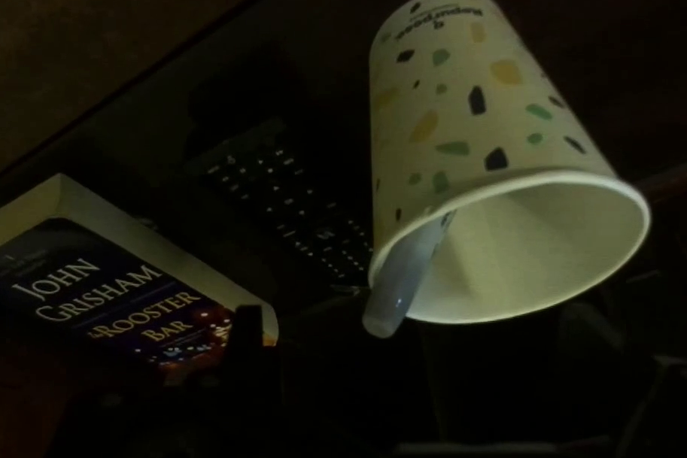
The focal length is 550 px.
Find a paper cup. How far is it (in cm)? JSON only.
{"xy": [465, 110], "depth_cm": 17.2}
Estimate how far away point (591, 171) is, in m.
0.149
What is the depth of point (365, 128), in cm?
28.1
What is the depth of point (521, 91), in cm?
17.3
